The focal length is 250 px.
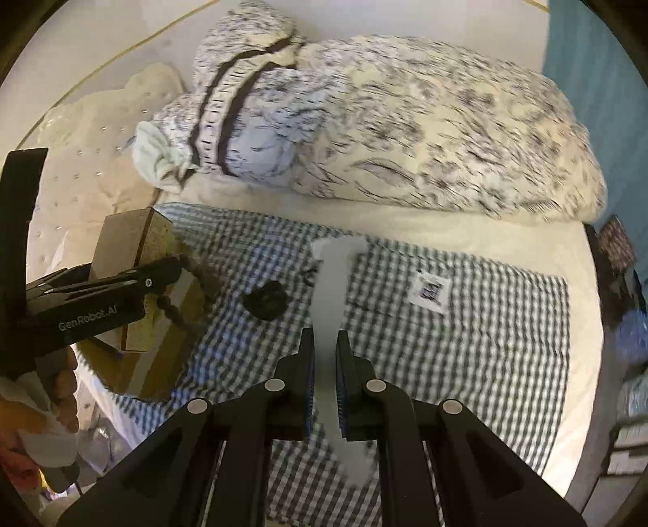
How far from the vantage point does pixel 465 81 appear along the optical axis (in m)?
0.400

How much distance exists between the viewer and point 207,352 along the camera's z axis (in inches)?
15.61

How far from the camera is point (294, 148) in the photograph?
0.444 meters

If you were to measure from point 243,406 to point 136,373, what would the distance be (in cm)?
35.3

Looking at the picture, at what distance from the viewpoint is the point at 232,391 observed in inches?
14.26

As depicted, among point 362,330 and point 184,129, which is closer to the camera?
point 362,330

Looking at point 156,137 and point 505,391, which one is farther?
point 156,137

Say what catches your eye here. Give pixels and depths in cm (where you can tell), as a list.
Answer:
- pale flat strip (330, 292)
- checked cloth (486, 345): 32.8 cm

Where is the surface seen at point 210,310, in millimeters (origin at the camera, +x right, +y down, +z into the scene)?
(-218, 72, 442)

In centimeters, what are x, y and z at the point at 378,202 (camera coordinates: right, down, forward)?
(11.1, -14.3, 48.8)

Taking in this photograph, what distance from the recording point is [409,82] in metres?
0.429

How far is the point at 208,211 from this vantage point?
0.569m

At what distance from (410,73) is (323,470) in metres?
0.799

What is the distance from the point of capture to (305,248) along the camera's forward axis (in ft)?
1.550

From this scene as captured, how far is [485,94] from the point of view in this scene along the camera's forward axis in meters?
0.391

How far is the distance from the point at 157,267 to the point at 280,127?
1.343 ft

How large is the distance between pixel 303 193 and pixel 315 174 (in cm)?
9.3
